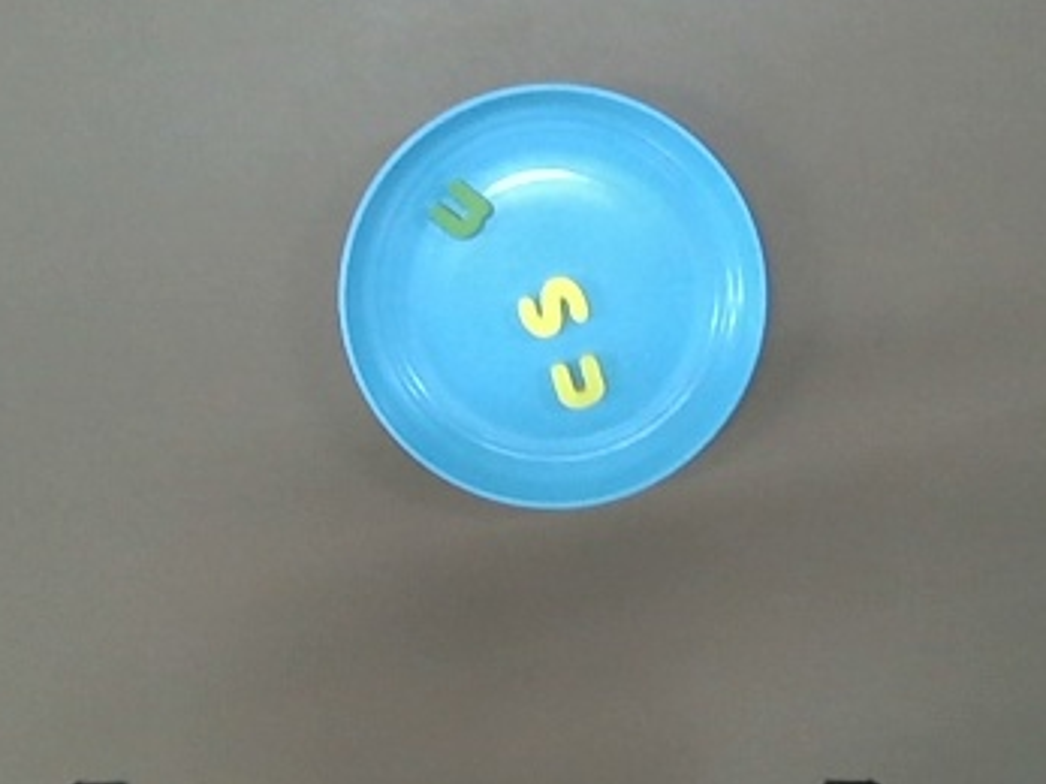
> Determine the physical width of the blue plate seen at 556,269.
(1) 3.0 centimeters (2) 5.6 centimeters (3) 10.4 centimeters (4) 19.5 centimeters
(4) 19.5 centimeters
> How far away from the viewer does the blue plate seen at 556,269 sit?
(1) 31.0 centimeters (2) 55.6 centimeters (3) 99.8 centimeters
(2) 55.6 centimeters
